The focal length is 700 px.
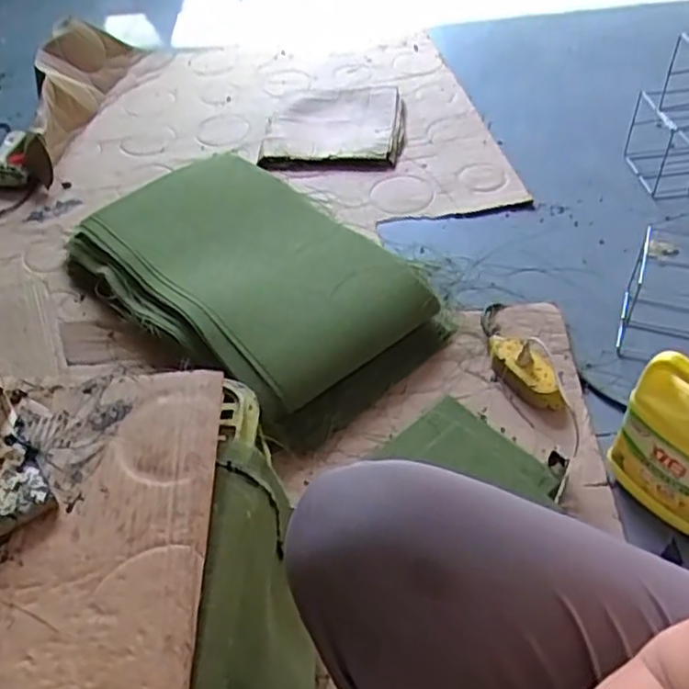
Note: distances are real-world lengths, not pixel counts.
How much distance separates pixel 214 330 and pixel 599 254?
0.654m

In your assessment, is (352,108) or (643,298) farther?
(352,108)

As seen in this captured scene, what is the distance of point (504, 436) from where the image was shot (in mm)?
961

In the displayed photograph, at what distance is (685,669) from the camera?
0.310 metres

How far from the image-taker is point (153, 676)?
462 mm

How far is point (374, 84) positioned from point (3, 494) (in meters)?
1.244

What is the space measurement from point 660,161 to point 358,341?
691 millimetres

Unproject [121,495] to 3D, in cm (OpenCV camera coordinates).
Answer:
(-17.5, 11.9, 55.1)

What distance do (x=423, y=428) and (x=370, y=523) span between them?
0.589 meters

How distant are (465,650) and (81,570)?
29.3 cm

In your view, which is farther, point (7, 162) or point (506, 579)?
point (7, 162)

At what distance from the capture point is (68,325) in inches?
44.75

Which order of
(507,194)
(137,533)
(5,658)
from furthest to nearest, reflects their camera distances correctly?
1. (507,194)
2. (137,533)
3. (5,658)

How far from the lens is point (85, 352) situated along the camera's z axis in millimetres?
1099

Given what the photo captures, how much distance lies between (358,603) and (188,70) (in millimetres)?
1536

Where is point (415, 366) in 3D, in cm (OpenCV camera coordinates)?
(10.7, 3.2, 105.2)

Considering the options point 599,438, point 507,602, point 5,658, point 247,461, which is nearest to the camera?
point 507,602

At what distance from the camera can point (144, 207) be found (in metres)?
1.191

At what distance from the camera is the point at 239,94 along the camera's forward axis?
5.082ft

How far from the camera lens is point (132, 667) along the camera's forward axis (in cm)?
46.8

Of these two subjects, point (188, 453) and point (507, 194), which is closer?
point (188, 453)

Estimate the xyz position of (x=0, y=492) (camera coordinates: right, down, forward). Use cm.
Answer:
(-26.7, 11.5, 54.5)

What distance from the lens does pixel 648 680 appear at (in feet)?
1.085
